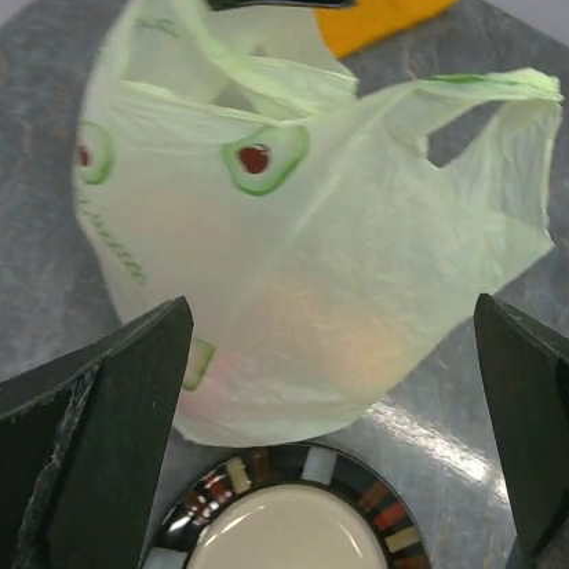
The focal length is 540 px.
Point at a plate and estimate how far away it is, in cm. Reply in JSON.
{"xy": [296, 506], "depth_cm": 43.1}
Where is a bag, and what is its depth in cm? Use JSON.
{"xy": [261, 193], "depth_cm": 32.8}
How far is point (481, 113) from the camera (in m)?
0.64
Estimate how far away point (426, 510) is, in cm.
46.0
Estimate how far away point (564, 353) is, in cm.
10.1
